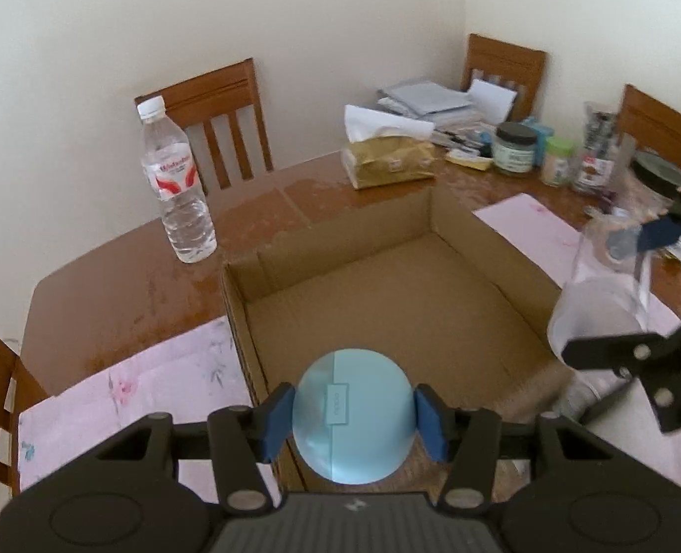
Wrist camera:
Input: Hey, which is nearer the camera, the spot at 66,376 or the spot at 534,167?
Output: The spot at 66,376
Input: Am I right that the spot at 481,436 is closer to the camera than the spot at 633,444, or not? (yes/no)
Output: Yes
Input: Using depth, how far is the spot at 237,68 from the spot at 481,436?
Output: 119.8 centimetres
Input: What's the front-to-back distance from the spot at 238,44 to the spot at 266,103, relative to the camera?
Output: 16.8 centimetres
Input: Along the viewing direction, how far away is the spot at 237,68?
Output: 99.1 centimetres
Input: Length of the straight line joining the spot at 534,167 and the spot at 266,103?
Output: 91.7 centimetres
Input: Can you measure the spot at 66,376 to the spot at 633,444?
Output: 58.2 centimetres
